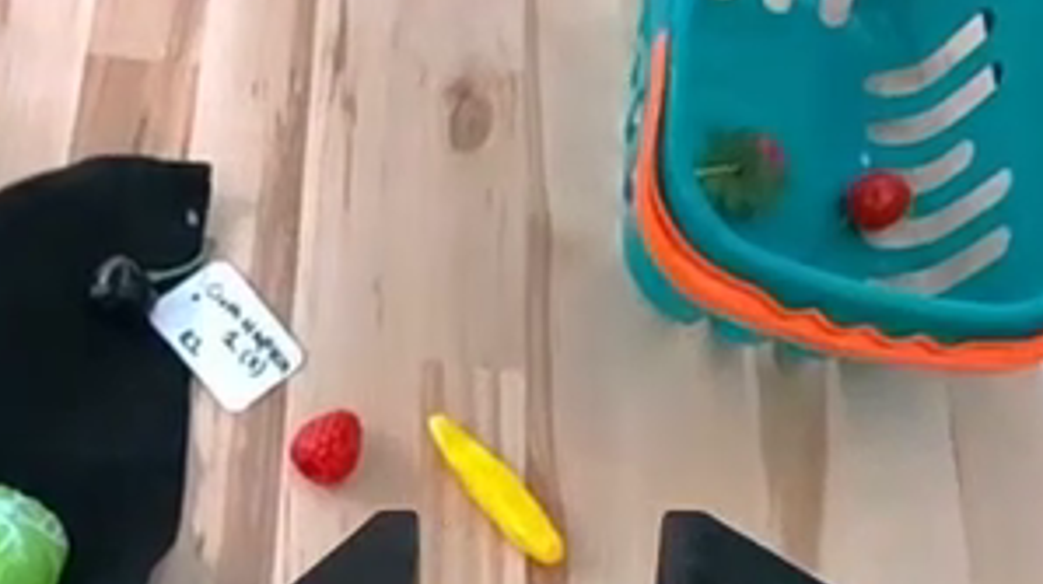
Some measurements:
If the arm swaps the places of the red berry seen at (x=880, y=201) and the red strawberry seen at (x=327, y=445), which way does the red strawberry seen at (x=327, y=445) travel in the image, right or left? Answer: right
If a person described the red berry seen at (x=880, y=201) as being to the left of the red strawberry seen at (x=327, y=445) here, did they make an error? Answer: yes
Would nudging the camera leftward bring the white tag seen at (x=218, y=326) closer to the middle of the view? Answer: yes
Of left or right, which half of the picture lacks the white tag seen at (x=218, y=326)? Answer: right
